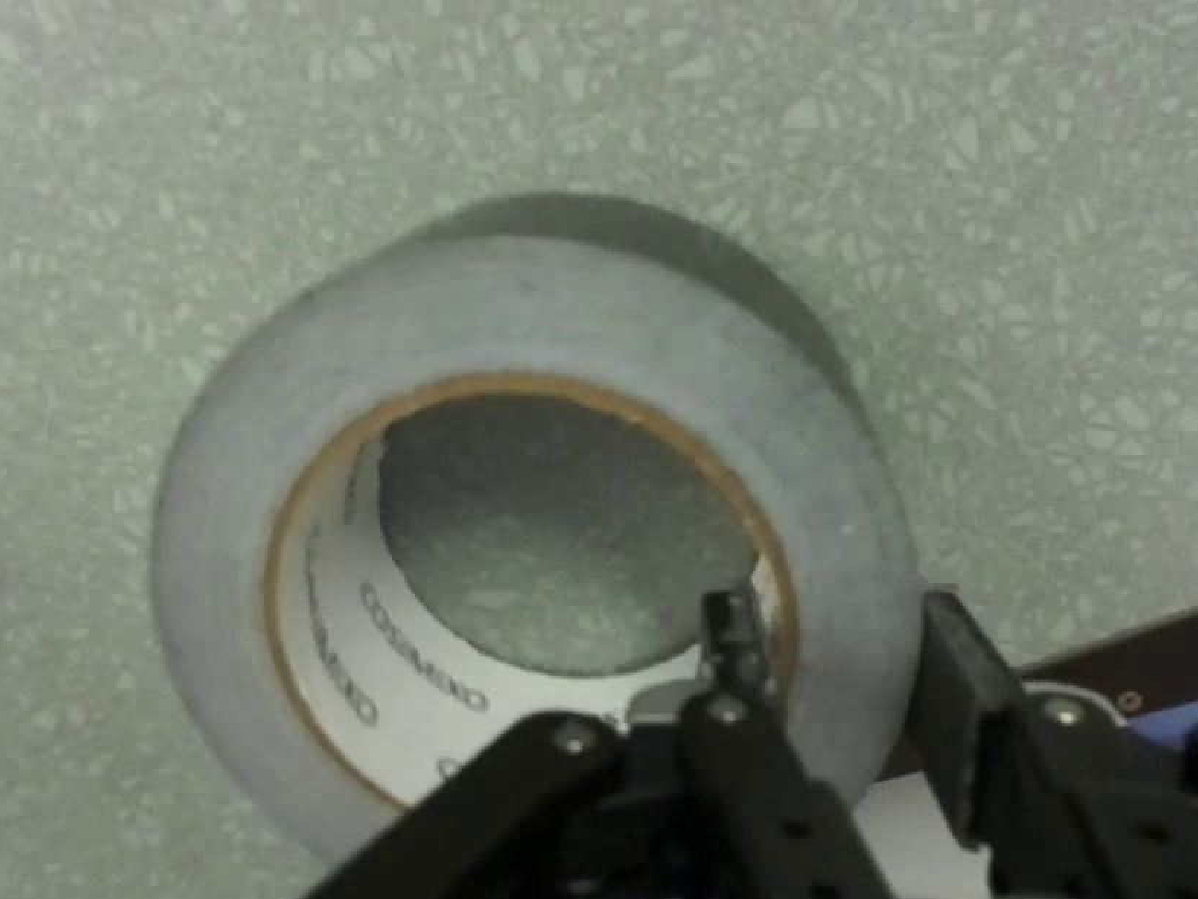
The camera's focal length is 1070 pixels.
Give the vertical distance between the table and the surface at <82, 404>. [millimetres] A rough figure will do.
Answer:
about 0 mm
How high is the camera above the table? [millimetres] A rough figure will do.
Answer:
about 193 mm
